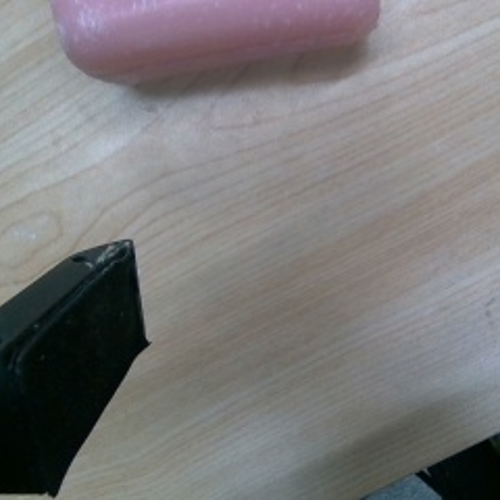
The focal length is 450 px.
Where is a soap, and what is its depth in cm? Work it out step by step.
Pixel: (215, 34)
Endpoints: (61, 42), (357, 42)
Apparent size = 357 - 61 = 296 px
Physical size: about 7.0 cm
Depth = focal length * physical size / apparent size = 450 * 7.0 / 296 = 10.6 cm
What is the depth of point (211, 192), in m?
0.134
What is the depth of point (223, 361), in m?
0.143
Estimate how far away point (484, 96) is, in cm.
12.9
